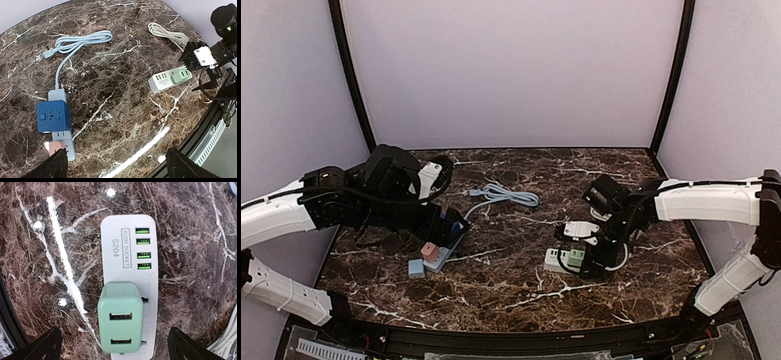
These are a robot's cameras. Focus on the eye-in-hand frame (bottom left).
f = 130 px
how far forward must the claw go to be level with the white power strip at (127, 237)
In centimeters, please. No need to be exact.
4 centimeters
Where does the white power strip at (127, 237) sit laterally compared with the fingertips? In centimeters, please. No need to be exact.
right: 1 centimeter
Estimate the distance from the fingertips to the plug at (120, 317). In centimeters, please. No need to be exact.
4 centimeters
